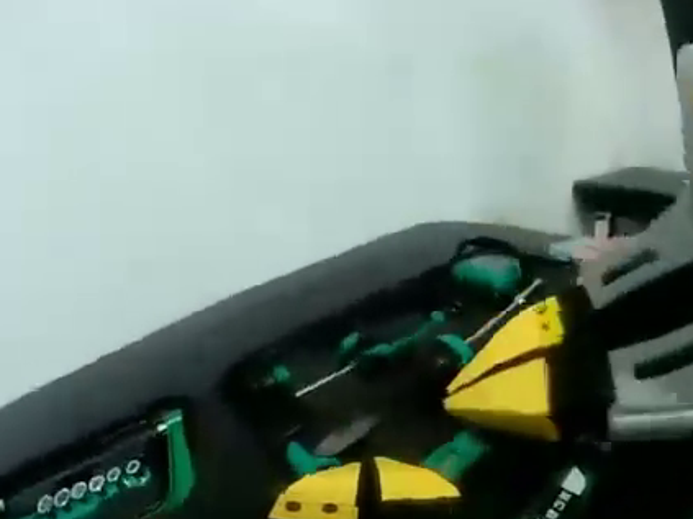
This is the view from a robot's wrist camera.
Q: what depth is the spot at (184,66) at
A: roughly 353 millimeters
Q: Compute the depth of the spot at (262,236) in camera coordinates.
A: roughly 453 millimeters
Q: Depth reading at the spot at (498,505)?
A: roughly 85 millimeters
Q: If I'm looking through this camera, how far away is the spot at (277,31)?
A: roughly 406 millimeters
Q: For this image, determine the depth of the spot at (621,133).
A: roughly 1209 millimeters
